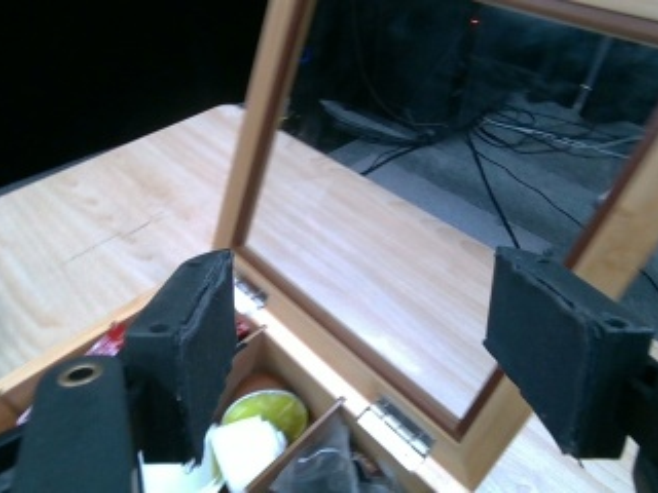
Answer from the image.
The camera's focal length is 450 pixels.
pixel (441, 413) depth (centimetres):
23
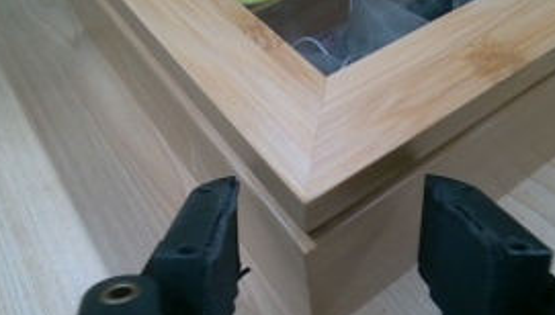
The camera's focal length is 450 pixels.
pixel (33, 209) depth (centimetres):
20
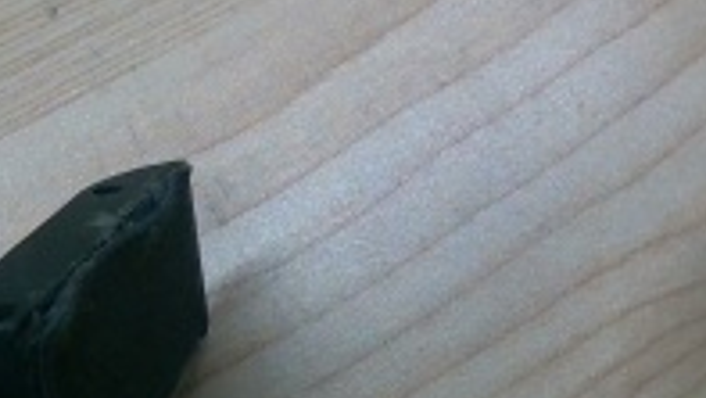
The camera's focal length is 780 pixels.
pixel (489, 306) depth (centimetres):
10
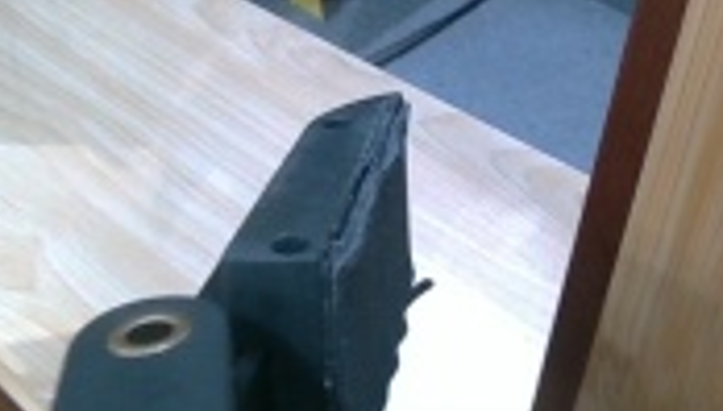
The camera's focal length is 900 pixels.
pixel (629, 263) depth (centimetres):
9
